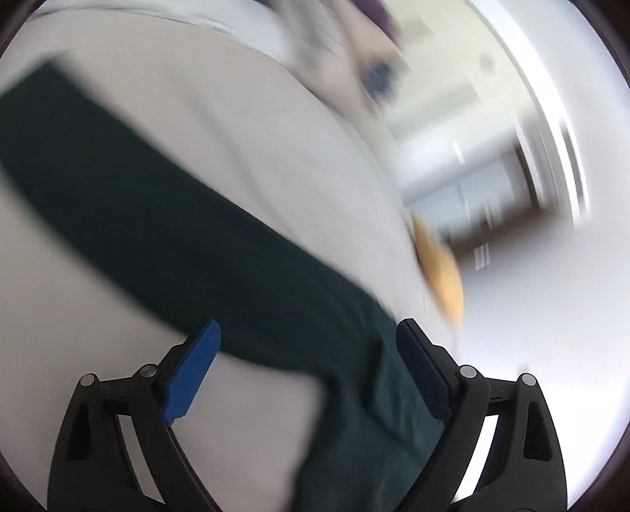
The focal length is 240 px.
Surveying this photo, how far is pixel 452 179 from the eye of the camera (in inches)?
93.57

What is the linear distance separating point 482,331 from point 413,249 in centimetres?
159.1

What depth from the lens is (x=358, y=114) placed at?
99.4 cm

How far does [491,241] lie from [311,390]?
10.604 ft

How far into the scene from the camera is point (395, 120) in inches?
74.72

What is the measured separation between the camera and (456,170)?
220.1 cm

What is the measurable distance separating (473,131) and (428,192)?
3.221 ft

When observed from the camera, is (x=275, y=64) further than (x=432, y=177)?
No

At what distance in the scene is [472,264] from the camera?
8.105 feet

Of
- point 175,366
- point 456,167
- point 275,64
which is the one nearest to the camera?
point 175,366

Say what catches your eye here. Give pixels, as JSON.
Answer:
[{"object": "sweater", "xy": [177, 236]}]

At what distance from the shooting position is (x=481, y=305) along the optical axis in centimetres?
198.8

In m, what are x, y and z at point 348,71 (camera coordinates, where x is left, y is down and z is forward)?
(-0.165, -0.729, 0.755)

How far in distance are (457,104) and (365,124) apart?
1.370 metres

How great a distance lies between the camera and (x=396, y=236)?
0.793 m

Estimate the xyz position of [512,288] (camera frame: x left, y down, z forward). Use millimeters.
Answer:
(-2116, 351, 1801)

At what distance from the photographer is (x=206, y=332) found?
0.091 meters

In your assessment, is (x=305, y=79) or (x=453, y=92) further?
(x=453, y=92)
